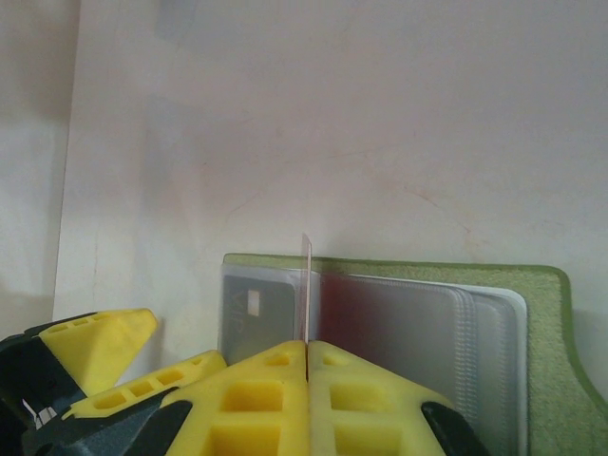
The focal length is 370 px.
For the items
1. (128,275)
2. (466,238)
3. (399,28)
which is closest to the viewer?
(466,238)

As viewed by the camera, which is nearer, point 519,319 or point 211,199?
point 519,319

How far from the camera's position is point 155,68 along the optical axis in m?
0.303

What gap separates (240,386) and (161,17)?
0.324 meters

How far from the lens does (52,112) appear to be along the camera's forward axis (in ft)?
1.875

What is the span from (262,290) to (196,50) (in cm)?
17.8

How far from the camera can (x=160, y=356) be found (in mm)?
254

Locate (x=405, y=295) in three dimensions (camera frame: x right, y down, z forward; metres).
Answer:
(0.032, 0.021, 0.115)

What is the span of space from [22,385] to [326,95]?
0.223m

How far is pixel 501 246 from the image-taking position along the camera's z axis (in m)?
0.100

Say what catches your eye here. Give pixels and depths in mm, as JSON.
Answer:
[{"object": "card holder", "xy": [541, 313], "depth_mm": 91}, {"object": "credit card", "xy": [307, 285], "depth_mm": 140}]

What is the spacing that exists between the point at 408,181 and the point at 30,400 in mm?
233

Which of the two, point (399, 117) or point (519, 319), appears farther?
point (399, 117)

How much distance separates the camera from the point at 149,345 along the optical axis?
10.63 inches

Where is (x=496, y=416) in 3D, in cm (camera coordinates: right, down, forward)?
(4.8, 4.7, 9.2)

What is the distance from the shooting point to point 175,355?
238 millimetres

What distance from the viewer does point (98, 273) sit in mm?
380

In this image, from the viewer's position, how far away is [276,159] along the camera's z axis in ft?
0.574
